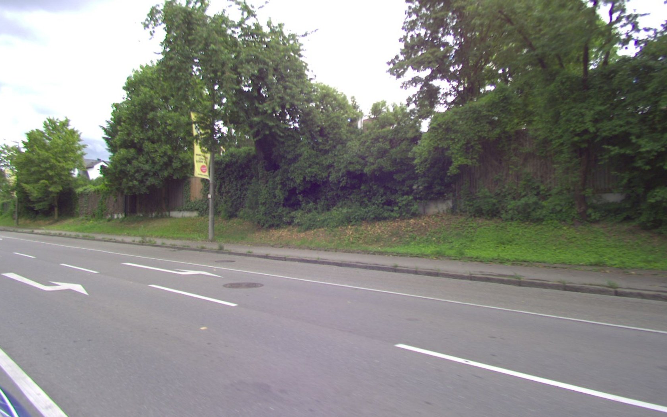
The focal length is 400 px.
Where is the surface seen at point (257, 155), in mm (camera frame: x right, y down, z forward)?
(-4495, -3078, 23537)

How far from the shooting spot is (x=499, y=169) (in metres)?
15.4

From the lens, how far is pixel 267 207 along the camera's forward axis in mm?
21136

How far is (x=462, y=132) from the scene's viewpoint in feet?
46.8

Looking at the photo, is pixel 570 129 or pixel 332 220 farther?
pixel 332 220

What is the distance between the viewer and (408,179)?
17.2 meters

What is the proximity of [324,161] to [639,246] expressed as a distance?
1290cm

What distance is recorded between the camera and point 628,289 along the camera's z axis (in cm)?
801

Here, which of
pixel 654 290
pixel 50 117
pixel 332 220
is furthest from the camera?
pixel 50 117

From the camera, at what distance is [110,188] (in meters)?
32.6

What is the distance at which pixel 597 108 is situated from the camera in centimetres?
1183

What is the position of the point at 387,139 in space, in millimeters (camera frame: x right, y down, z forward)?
(2395, -2999, 17894)

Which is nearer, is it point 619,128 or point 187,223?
point 619,128

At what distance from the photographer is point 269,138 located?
2092cm

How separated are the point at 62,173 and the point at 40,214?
41.2ft

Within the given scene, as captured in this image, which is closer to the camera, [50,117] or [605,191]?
[605,191]

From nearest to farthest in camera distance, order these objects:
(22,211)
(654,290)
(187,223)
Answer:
(654,290) < (187,223) < (22,211)

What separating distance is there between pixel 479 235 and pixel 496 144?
11.9 ft

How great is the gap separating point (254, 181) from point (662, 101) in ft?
56.5

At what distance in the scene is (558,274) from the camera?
9467 mm

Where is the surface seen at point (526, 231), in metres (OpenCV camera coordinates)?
(6.49, 0.74, 13.52)

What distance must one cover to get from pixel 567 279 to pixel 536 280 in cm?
59

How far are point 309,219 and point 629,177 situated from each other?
1290 cm
